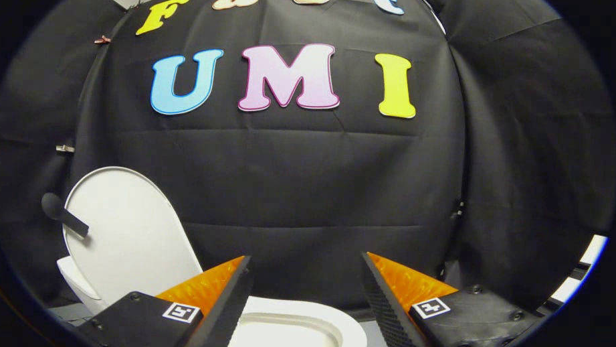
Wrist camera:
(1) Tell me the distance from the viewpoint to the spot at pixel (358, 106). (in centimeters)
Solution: 75.9 cm.
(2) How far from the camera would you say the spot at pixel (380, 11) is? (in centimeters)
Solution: 75.1 cm.
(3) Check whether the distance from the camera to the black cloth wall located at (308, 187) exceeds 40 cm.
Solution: Yes.
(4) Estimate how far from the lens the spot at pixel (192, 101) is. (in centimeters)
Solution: 71.7 cm.
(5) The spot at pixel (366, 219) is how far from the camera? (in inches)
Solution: 30.5 in.
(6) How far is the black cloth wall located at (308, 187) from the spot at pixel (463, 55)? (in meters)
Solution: 1.018 m.
